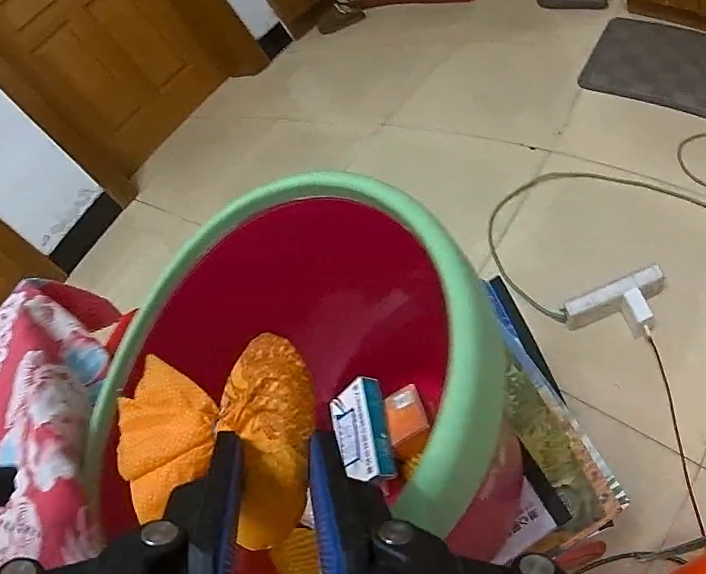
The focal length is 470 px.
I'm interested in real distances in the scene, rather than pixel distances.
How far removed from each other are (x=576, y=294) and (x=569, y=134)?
43.8 centimetres

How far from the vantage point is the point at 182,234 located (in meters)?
1.397

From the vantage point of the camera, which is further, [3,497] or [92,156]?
[92,156]

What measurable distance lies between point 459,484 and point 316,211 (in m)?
0.173

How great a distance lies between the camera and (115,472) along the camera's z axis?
0.783 ft

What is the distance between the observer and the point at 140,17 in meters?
1.722

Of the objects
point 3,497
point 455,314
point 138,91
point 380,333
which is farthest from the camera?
point 138,91

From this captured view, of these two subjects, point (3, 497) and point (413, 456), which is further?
point (413, 456)

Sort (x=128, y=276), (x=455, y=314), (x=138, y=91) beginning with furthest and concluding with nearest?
1. (x=138, y=91)
2. (x=128, y=276)
3. (x=455, y=314)

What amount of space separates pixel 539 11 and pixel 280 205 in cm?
160.6

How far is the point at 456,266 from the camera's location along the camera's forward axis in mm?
178

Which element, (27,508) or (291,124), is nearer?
(27,508)

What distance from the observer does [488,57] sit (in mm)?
1282

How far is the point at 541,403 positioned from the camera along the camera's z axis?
38.5 centimetres

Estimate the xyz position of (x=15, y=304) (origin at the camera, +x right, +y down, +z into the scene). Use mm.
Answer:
(-302, 11, 342)

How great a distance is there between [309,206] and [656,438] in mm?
587

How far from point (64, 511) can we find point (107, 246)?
65.76 inches

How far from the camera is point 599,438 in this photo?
22.46 inches

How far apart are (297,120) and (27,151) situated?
1.016 m

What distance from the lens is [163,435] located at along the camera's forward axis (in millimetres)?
130

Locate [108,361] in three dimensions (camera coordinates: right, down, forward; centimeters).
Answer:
(-19.2, 5.7, 32.9)

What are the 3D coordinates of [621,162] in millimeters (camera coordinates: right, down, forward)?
(571, -265, 841)

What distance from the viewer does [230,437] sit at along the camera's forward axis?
11.0 centimetres
